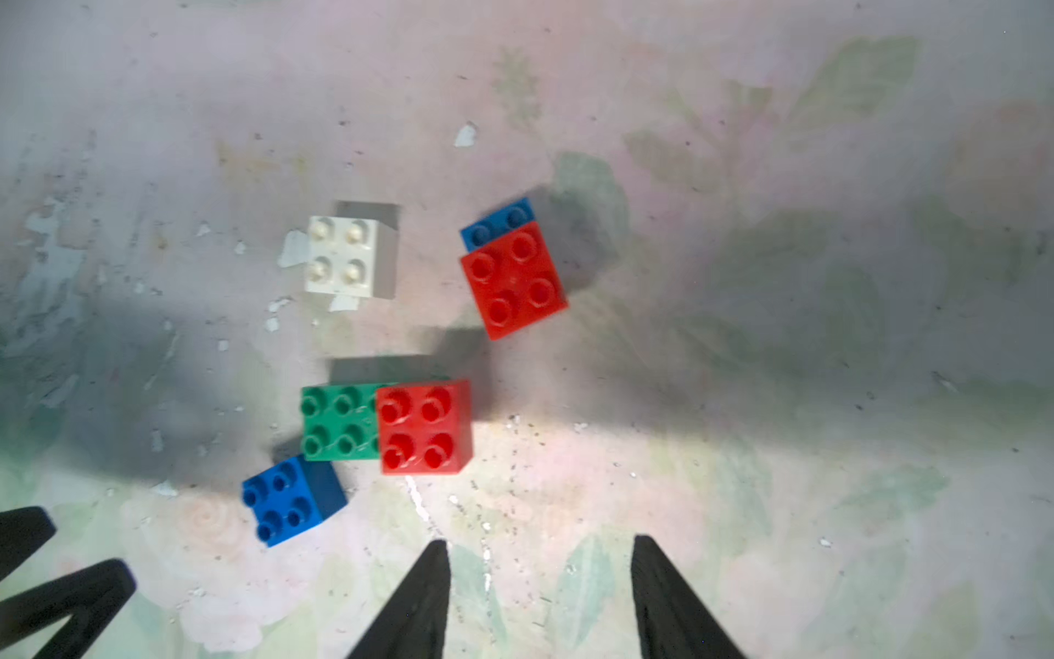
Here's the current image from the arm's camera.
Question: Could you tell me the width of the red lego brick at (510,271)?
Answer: 3.1 cm

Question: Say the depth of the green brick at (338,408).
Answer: 16.3 cm

